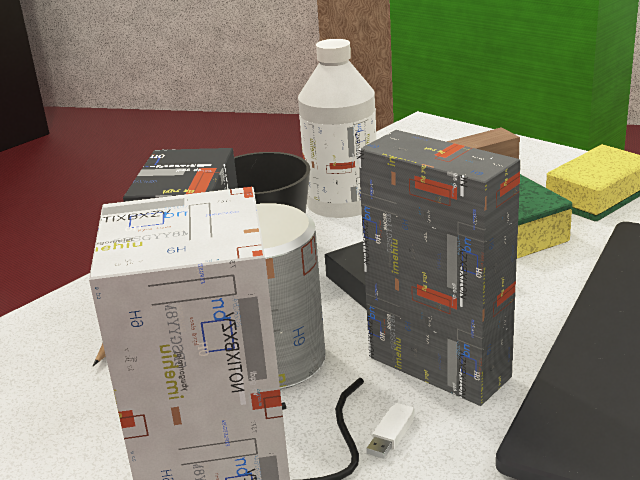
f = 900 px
1. Which of the USB stick at (390, 430) or the bottle at (335, 130) is the shorter distance from the camera?
[a] the USB stick
[b] the bottle
a
2. What's the distance to the box at (440, 261) from the camera position?
[a] 40 centimetres
[b] 56 centimetres
[c] 78 centimetres
[d] 110 centimetres
b
3. Judge whether the sponge at (597, 181) lies more than 200 centimetres away from the camera.
[a] No
[b] Yes
a
4. Distance from camera: which is greater, the spot at (290, 182) or the spot at (159, 279)?
[a] the spot at (159, 279)
[b] the spot at (290, 182)
b
5. Let me know the depth of the spot at (326, 261).
[a] 42 centimetres
[b] 14 centimetres
[c] 74 centimetres
[d] 24 centimetres
c
6. What's the range from the camera to the spot at (338, 209)?
[a] 83 centimetres
[b] 147 centimetres
a
